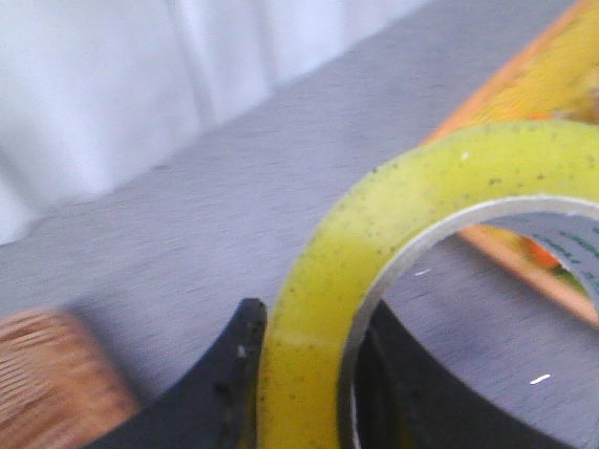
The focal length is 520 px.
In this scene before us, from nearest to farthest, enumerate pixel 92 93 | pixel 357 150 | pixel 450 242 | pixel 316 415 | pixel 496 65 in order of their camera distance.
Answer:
1. pixel 316 415
2. pixel 92 93
3. pixel 450 242
4. pixel 357 150
5. pixel 496 65

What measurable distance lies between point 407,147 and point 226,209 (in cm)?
16.8

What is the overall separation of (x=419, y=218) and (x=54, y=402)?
13.03 inches

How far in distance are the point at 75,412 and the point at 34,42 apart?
22.9cm

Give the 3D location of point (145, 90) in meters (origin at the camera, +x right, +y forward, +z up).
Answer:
(-0.111, 0.375, 0.096)

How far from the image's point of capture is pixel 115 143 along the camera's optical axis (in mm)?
401

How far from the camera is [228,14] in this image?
0.382 meters

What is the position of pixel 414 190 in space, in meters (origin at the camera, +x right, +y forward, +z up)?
(0.020, 0.090, 0.006)

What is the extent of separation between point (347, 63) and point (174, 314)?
0.294m

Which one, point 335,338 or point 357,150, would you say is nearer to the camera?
point 335,338

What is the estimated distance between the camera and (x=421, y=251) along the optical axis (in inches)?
3.58

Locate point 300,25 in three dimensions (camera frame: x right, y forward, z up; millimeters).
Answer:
(1, 470, 181)

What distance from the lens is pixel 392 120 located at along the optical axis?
47.2 centimetres

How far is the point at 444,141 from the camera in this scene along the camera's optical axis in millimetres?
91

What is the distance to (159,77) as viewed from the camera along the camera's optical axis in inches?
14.82

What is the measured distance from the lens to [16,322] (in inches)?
12.27

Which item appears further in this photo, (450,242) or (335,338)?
(450,242)

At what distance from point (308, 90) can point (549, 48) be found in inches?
8.21

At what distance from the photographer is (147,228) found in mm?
422

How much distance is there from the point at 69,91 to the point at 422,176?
1.027ft

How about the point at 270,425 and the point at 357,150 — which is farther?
the point at 357,150

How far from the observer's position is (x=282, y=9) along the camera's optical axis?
44.7cm

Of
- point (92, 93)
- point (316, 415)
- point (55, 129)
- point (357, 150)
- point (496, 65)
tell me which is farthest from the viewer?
point (496, 65)
